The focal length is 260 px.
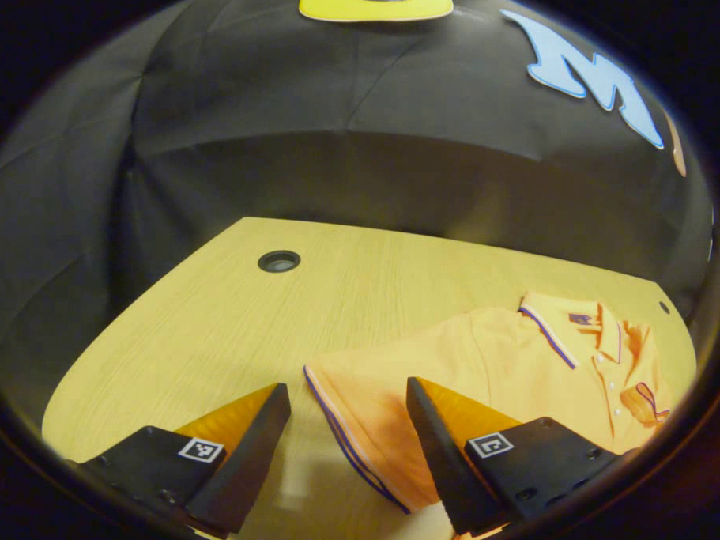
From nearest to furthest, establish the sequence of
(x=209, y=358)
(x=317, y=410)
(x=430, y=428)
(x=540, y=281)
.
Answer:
(x=430, y=428)
(x=317, y=410)
(x=209, y=358)
(x=540, y=281)

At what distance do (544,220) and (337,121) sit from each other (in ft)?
1.33

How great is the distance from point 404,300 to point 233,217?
1.285ft

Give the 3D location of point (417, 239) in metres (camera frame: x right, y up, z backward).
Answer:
(0.095, 0.056, -0.403)

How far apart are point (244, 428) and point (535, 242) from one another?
0.51m

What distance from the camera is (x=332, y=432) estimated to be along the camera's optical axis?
0.14 meters

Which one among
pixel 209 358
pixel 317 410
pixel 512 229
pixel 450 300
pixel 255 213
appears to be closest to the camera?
pixel 317 410

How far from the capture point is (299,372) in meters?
0.18

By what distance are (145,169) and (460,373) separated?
2.496ft

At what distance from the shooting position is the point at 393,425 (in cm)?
14.0

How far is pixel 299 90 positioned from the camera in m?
0.31

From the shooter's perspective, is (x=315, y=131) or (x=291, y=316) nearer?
(x=291, y=316)

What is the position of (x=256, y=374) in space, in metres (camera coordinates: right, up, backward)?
(-0.079, -0.092, -0.168)

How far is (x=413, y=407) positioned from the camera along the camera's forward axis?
12.3 centimetres

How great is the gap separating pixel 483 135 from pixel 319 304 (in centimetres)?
37.2

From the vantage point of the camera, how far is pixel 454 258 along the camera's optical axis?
1.183 feet

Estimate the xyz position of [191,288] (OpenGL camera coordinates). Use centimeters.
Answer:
(-20.1, -2.4, -25.5)

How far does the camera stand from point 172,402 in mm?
123

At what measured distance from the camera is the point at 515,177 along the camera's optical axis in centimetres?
33.6

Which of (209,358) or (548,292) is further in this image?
(548,292)

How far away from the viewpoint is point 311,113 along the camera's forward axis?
33.3 cm

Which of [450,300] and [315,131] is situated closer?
[450,300]

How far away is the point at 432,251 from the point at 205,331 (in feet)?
1.06
